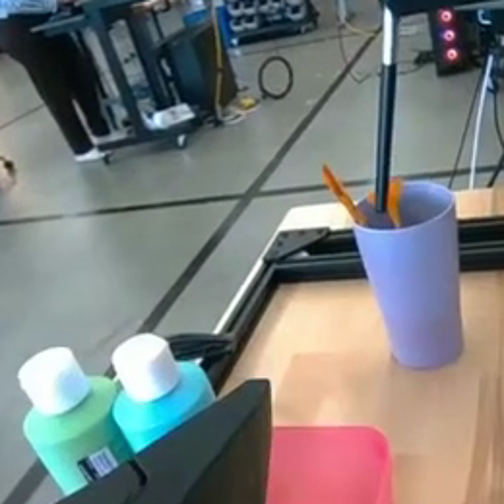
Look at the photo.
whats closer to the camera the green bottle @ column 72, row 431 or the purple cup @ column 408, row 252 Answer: the green bottle
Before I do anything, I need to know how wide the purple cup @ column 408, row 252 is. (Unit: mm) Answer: approximately 65 millimetres
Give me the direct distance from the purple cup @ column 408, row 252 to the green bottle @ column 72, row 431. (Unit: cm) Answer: approximately 23.9 centimetres
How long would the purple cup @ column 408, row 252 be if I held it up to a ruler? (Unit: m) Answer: approximately 0.143 metres
